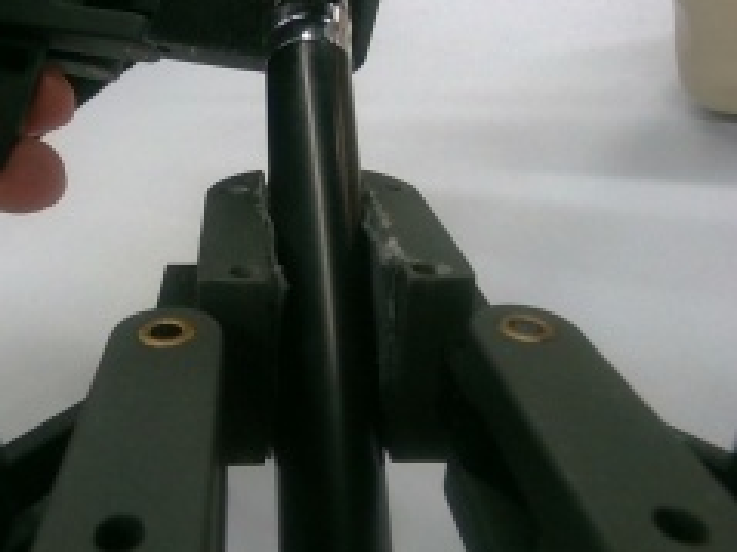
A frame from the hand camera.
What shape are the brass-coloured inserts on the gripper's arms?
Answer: They are round rings with a hole in the middle.
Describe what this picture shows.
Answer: A dark gripper's two jaws are on either side of a shiny black rod over a pale surface, with a person's fingertips at the left edge and part of a cream object at the top right.
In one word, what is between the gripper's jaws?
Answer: Rod
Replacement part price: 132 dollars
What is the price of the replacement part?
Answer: The replacement part costs 132 dollars.
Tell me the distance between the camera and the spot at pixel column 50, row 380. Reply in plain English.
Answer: Its depth is about 24.5cm.
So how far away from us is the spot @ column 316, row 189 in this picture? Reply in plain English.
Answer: The spot @ column 316, row 189 sits about 9.6cm away.
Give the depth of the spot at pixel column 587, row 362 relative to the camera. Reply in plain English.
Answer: The depth is 7.2cm.
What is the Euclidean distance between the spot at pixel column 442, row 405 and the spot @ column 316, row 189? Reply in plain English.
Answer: That's roughly 3.4cm.
